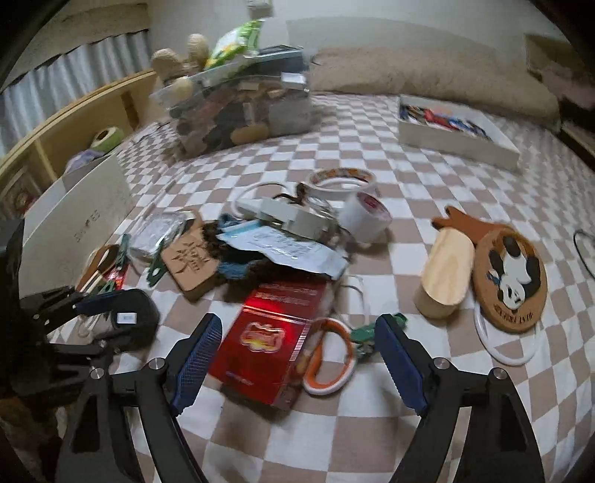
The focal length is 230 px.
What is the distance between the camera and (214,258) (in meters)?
0.209

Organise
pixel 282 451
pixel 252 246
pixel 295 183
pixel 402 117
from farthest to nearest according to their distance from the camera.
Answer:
pixel 402 117
pixel 295 183
pixel 252 246
pixel 282 451

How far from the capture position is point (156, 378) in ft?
0.206

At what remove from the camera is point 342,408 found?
0.392 feet

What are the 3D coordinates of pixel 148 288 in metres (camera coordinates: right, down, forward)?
(-0.166, 0.036, 0.212)

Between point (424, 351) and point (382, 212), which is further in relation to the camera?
point (382, 212)

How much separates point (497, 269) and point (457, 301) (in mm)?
61

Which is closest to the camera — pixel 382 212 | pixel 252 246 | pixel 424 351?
pixel 424 351

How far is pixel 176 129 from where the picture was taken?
43.5 centimetres

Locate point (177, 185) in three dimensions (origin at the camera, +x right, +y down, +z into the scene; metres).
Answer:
(-0.231, -0.135, 0.379)

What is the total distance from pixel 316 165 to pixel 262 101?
0.230 metres

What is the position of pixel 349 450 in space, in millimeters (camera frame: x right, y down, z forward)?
(29, 116, 98)

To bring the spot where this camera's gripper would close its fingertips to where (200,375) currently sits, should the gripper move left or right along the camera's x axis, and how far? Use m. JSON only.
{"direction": "left", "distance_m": 0.045}

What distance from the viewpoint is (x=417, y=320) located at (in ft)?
0.505

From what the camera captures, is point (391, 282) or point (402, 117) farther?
point (402, 117)

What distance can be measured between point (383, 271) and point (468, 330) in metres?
0.090

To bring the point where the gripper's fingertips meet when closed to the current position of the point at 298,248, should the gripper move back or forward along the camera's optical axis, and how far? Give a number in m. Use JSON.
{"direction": "forward", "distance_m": 0.056}

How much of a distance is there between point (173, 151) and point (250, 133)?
0.252 metres

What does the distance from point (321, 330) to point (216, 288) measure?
0.352ft

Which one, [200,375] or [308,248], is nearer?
[200,375]

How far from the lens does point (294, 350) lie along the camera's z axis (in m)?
0.124

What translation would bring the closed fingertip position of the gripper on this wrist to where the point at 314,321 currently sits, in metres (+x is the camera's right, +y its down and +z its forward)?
(0.008, 0.004, 0.009)

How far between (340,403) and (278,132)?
518 mm

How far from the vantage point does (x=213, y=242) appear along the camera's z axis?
0.593 feet

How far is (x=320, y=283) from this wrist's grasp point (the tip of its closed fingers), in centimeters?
3.4

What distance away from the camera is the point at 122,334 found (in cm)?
12.9

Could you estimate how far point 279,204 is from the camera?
202 mm
